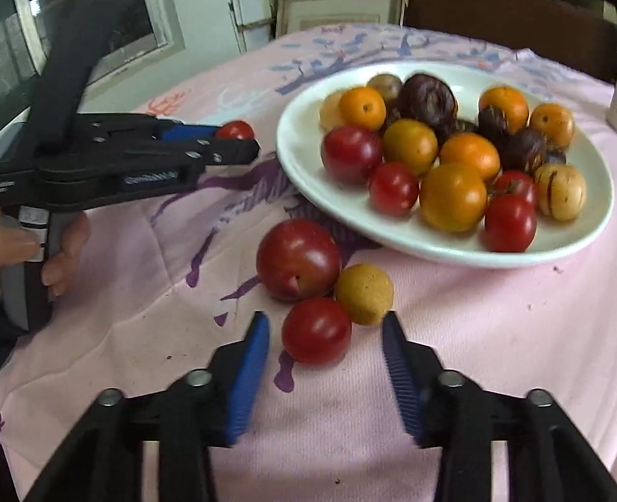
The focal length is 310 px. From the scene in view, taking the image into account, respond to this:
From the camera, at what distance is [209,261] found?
18.6cm

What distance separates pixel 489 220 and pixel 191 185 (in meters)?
0.15

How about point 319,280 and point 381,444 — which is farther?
point 319,280

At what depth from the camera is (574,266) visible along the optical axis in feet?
0.45

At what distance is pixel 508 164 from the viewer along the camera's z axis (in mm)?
160

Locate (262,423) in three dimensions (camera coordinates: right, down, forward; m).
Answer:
(-0.021, 0.075, 0.119)

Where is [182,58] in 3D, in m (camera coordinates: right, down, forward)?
(-0.566, -0.825, 1.087)

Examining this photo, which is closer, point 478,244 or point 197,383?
point 197,383

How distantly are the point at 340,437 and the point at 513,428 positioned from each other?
0.07 meters

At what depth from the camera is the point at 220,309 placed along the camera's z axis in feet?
0.53

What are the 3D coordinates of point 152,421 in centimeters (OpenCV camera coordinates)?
(-4.2, 4.6, 6.7)

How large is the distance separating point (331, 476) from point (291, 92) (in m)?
0.36

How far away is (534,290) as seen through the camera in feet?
0.45

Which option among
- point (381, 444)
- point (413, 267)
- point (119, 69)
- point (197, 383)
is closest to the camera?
point (197, 383)

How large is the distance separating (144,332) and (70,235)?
0.07 meters

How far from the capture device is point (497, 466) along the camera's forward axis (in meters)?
0.09

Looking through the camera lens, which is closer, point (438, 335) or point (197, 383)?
point (197, 383)

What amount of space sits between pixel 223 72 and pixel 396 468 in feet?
1.70

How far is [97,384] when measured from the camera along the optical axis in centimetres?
13.6

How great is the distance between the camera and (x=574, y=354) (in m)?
0.11

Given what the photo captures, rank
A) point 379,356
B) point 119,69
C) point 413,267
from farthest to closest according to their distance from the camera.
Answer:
point 119,69 > point 413,267 > point 379,356

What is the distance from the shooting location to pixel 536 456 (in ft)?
0.15

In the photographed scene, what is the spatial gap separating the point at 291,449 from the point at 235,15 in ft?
5.25
